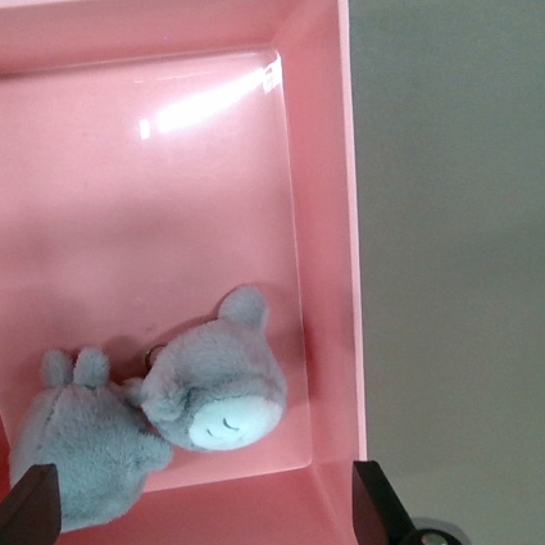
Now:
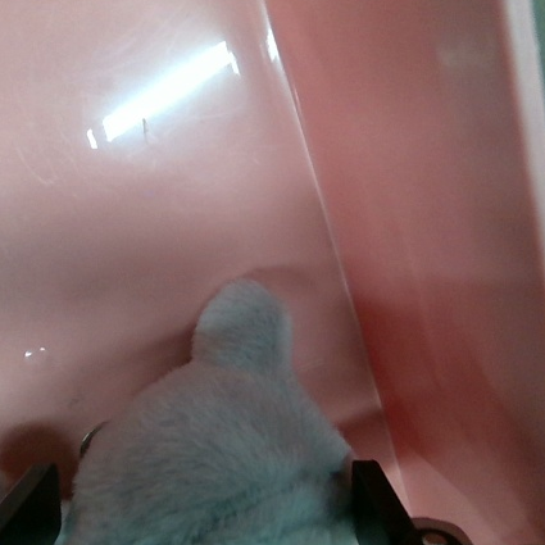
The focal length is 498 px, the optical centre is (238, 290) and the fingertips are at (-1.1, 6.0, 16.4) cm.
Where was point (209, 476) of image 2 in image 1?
[224, 364]
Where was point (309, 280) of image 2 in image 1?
[283, 294]
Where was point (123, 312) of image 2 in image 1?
[187, 288]
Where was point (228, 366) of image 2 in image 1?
[236, 324]
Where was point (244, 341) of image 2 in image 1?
[245, 315]
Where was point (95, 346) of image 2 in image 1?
[168, 303]
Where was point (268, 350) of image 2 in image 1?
[255, 321]
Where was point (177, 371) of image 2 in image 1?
[212, 322]
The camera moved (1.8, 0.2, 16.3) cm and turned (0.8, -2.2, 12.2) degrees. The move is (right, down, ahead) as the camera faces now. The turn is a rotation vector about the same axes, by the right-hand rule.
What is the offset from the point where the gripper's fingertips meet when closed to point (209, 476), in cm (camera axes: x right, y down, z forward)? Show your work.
Same point in image 1: (224, 364)
Lens distortion: small
Corrected for the turn = (224, 364) rotated by (-0.8, 2.2, -12.2) degrees = (260, 370)
Parallax in y = 370 - 476 = -106 px
Pixels from centre = 370 - 290 = 80 px
Depth = (focal length · move down - pixels from centre · move ahead) / parallax = (498 · 0.2 - 80 · 16.3) / (-106) = (99.6 - 1304) / (-106) = -1204.4 / (-106) = 11.4 cm
Right of the camera = (x - centre x) · depth / focal length = (209 - 238) · 11.4 / 498 = -0.7 cm
Down from the camera = (y - centre y) · depth / focal length = (476 - 290) · 11.4 / 498 = 4.3 cm
From the fingertips = (right, down, depth) - fingertips = (-0.7, 4.3, 11.4) - (-1.1, 6.0, 16.4) = (0.4, -1.7, -5.0) cm
Between the fingers? no
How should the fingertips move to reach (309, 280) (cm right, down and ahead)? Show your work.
Same point in image 1: (283, 294)
Lens distortion: small
Corrected for the turn = (283, 294) rotated by (-0.8, 2.2, -12.2) degrees = (303, 289)
Parallax in y = 289 - 280 = 9 px, too small to triangulate
Estimated depth ≈ 17.3 cm
Right of the camera = (x - centre x) · depth / focal length = (309 - 238) · 17.3 / 498 = 2.5 cm
Down from the camera = (y - centre y) · depth / focal length = (280 - 290) · 17.3 / 498 = -0.3 cm
From the fingertips = (right, down, depth) - fingertips = (2.5, -0.3, 17.3) - (-1.1, 6.0, 16.4) = (3.6, -6.3, 0.9) cm
Between the fingers? no
